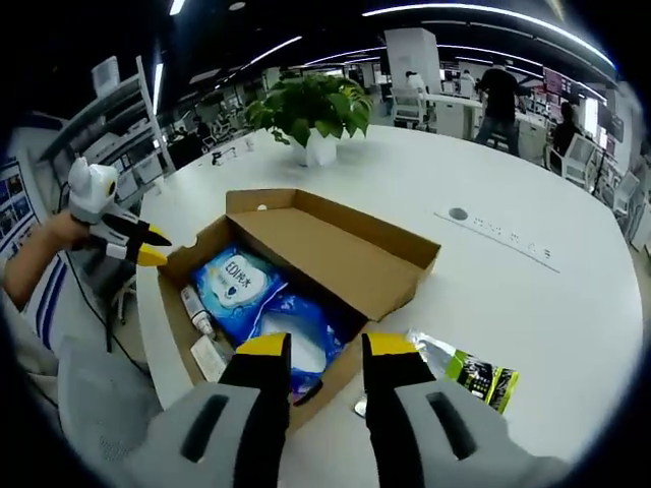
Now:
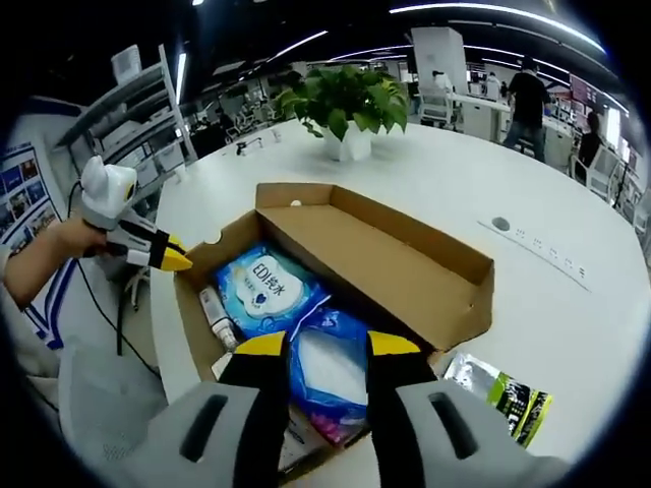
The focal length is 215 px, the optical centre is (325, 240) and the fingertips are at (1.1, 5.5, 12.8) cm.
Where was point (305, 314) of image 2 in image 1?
[266, 299]
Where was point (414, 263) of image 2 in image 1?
[365, 253]
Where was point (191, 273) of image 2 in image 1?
[173, 275]
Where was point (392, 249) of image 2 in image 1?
[346, 243]
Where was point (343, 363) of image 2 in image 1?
[298, 338]
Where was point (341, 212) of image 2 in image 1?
[302, 214]
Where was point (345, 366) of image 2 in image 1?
[299, 341]
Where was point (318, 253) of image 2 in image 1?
[280, 250]
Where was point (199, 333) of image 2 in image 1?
[181, 324]
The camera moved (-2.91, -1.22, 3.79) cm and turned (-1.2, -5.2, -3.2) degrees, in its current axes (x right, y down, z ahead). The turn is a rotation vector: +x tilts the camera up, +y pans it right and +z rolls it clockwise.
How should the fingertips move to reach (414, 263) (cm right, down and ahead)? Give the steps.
In image 1: (365, 253)
Lens distortion: too large to triangulate
Estimated depth ≈ 24.0 cm
Right of the camera ≈ 10.6 cm
Down from the camera ≈ 2.8 cm
Offset = (right, down, depth) - fingertips = (10.6, 2.8, 24.0) - (1.1, 5.5, 12.8) = (9.5, -2.7, 11.2) cm
Between the fingers? no
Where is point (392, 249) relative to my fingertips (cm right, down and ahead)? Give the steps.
In image 1: (346, 243)
Lens distortion: too large to triangulate
Estimated depth ≈ 26.5 cm
Right of the camera ≈ 8.4 cm
Down from the camera ≈ 1.2 cm
Offset = (right, down, depth) - fingertips = (8.4, 1.2, 26.5) - (1.1, 5.5, 12.8) = (7.3, -4.3, 13.7) cm
Between the fingers? no
